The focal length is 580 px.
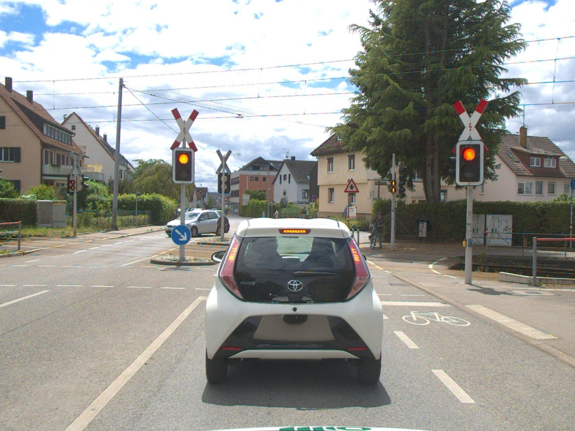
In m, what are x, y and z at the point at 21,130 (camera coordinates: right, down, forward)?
(-24.40, -7.43, 53.59)

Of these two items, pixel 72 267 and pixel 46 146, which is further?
pixel 46 146

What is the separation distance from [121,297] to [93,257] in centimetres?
997

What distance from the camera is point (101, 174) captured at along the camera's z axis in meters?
69.4

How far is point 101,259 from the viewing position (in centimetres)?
1887

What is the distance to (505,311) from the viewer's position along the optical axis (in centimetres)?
944

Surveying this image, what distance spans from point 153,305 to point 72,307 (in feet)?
4.24

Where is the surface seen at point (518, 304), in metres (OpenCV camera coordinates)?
(4.08, 1.50, 10.20)

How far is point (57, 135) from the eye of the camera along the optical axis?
61865 millimetres

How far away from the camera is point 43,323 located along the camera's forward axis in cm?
801

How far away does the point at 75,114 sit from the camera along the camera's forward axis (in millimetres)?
79592

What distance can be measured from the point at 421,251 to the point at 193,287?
1484cm

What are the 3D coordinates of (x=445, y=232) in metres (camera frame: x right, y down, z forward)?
(7.55, 0.78, 27.71)

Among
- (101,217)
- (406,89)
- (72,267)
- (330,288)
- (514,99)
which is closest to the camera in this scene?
(330,288)

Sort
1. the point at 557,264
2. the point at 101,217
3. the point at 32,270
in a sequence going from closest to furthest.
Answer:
the point at 32,270
the point at 557,264
the point at 101,217

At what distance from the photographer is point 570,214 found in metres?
25.4

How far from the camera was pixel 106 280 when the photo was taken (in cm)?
1301

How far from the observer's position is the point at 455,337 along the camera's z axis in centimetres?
739

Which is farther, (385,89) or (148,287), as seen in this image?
(385,89)

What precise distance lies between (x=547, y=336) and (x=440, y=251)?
57.1 ft

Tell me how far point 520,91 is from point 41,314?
2183 cm

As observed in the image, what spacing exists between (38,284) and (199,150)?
6.83 m

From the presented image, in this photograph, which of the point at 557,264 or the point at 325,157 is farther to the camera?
the point at 325,157
